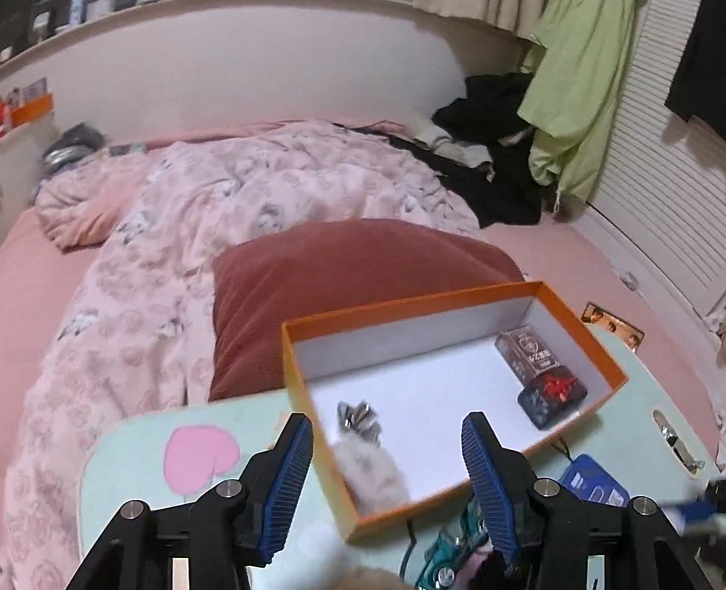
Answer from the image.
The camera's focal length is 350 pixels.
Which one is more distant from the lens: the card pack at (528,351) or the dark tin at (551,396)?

card pack

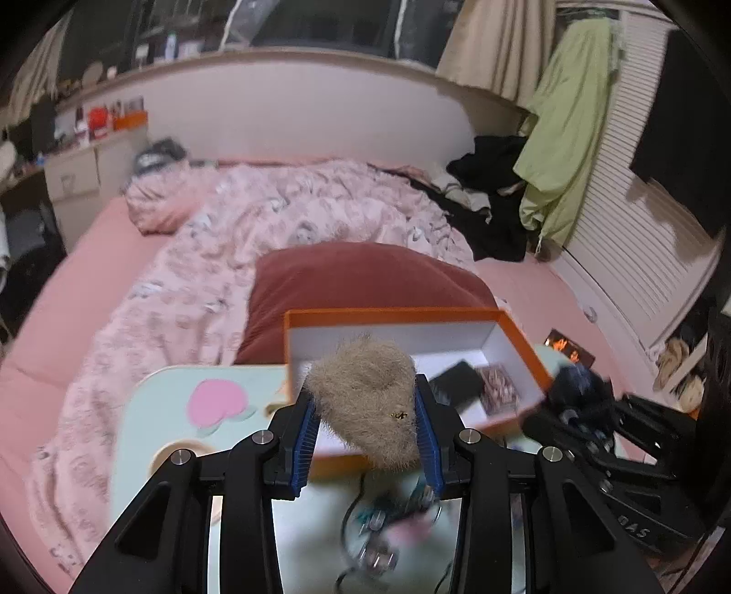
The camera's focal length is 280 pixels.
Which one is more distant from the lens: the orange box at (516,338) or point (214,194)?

point (214,194)

